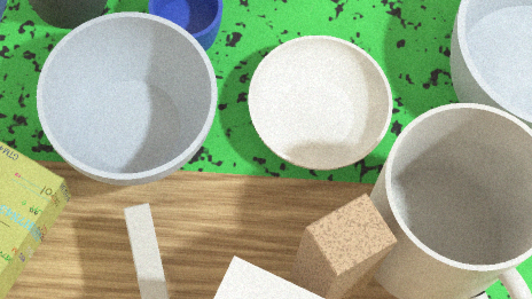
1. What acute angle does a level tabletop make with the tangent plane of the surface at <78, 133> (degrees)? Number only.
56
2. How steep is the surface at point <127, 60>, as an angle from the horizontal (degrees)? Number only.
61
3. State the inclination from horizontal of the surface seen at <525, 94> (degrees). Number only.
0
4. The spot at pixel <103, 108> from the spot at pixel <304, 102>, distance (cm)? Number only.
13
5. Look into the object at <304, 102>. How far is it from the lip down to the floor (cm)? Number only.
2
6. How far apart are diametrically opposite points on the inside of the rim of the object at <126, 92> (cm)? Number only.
10
